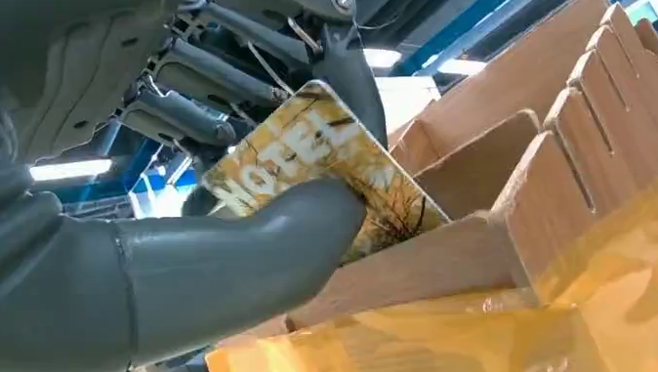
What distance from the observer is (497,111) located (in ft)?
0.684

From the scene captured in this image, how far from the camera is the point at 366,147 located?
9.0 centimetres

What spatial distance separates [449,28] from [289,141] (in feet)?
11.889

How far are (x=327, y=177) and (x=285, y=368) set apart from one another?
0.289 ft

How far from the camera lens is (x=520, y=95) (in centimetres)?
20.0

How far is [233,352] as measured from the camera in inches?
7.51

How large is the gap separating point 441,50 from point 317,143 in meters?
3.598

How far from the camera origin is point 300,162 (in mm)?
101

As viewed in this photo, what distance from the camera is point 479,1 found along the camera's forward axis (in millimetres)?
3171

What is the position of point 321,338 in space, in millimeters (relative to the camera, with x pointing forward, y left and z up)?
(129, 2, -48)

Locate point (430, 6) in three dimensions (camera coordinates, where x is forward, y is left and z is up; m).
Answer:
(3.123, -0.741, 1.312)

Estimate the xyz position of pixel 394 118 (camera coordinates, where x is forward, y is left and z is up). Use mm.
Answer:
(447, -70, 71)

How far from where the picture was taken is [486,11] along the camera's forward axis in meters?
3.139

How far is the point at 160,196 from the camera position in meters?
4.236

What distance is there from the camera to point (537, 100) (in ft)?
0.639
